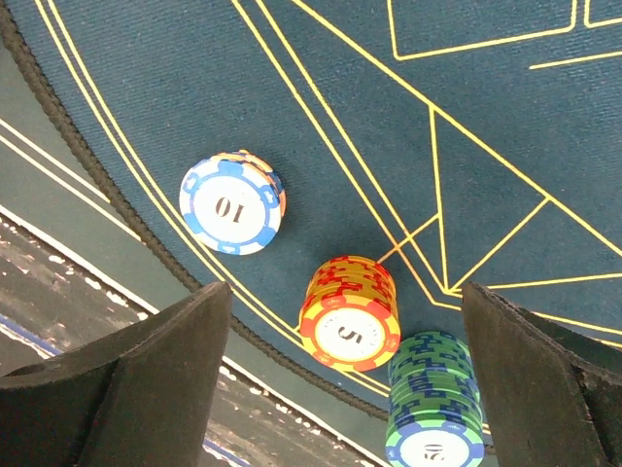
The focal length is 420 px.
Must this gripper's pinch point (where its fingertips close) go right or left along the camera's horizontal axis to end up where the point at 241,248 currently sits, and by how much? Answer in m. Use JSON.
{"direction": "left", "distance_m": 0.040}

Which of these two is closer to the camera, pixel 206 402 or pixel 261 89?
pixel 206 402

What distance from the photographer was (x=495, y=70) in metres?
0.14

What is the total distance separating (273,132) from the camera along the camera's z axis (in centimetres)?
16.8

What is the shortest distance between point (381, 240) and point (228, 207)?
0.215ft

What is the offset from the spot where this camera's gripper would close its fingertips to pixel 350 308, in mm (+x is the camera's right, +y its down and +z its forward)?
(4, 1, 17)

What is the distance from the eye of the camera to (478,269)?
0.18 meters

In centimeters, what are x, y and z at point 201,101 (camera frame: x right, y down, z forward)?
(-4.2, -5.1, 16.7)

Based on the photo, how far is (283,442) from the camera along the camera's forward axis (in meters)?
0.27

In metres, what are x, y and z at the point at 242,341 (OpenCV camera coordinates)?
(-0.036, 0.058, 0.230)

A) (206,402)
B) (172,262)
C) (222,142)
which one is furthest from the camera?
(172,262)

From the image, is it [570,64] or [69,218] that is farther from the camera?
[69,218]

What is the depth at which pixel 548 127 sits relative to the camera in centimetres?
14.8

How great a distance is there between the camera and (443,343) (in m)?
0.19

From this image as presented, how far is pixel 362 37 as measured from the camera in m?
0.15

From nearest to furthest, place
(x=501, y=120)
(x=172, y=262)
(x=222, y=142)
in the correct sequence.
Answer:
(x=501, y=120)
(x=222, y=142)
(x=172, y=262)

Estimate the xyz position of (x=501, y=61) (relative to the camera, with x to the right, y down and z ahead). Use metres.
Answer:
(0.066, -0.060, 0.141)

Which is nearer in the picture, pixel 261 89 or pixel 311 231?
pixel 261 89

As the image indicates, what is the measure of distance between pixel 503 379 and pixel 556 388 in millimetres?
29

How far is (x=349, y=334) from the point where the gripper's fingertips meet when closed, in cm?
2.6

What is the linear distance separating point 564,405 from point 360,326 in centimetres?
10.0

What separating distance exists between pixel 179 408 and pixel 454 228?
12.3 centimetres

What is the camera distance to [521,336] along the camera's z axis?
0.296ft

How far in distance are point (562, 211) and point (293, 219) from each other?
0.366 ft

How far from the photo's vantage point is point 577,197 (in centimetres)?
15.8

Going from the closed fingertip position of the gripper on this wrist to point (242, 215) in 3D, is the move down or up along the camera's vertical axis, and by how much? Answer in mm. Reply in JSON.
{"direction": "up", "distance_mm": 35}
